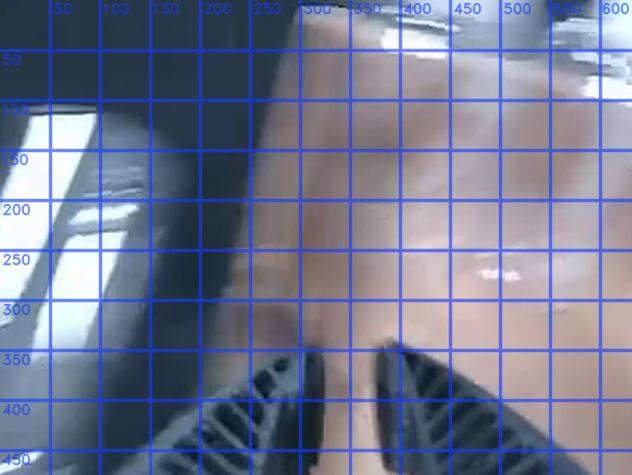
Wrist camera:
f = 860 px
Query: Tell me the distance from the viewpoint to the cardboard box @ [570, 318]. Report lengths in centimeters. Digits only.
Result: 22.8
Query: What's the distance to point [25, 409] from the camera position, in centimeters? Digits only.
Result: 21.2
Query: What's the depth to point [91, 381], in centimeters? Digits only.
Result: 21.5
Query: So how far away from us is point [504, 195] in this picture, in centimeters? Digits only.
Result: 23.6
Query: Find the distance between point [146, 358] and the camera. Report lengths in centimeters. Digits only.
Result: 21.8
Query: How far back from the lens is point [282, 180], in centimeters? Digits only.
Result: 23.3
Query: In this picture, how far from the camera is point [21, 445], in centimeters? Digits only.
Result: 20.9
